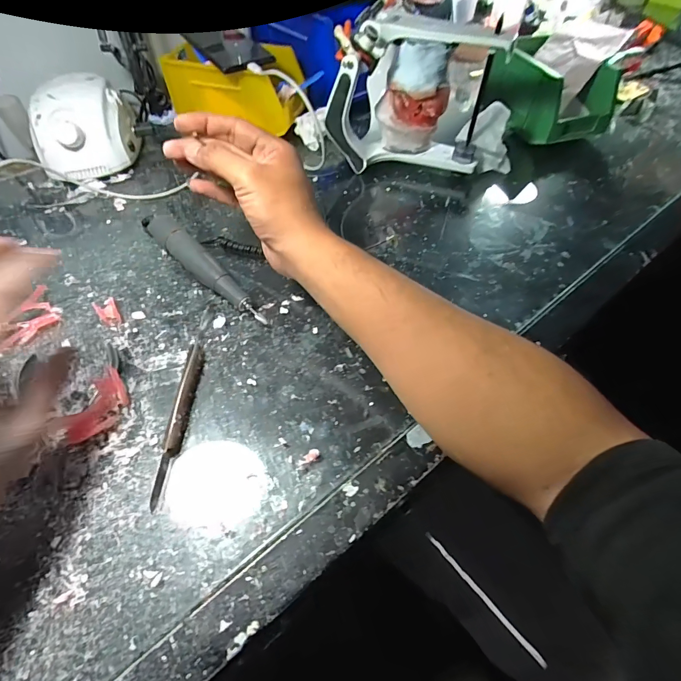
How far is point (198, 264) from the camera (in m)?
0.358
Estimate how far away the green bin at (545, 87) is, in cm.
55.6
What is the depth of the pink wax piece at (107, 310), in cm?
35.1
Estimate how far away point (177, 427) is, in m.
0.283
